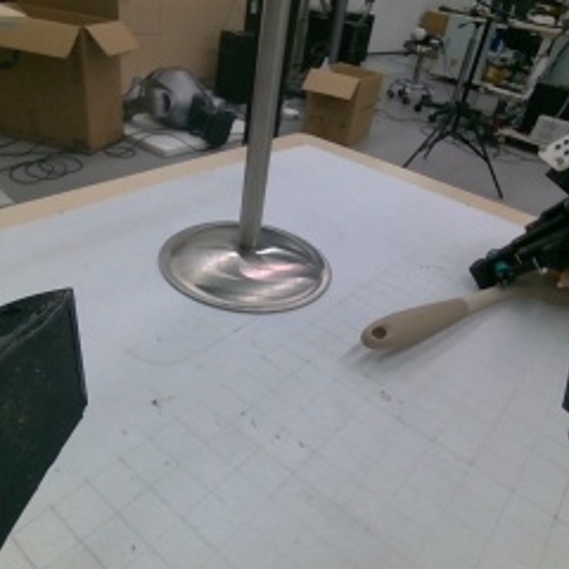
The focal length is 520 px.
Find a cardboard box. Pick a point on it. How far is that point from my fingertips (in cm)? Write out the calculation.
Where the fingertips would meet: at (316, 318), depth ≈ 11.4 cm
Cardboard box: at (344, 88), depth ≈ 272.3 cm
Forward = object depth - fingertip depth = 272.3 - 11.4 = 260.9 cm
Right of the fingertips ≈ 37.1 cm
Down from the fingertips ≈ -104.5 cm
Total distance = √(forward² + right² + down²) = √(260.9² + 37.1² + (-104.5)²) = 283.5 cm
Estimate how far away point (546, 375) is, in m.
0.380
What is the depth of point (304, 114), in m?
2.922
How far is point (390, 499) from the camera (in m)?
0.271
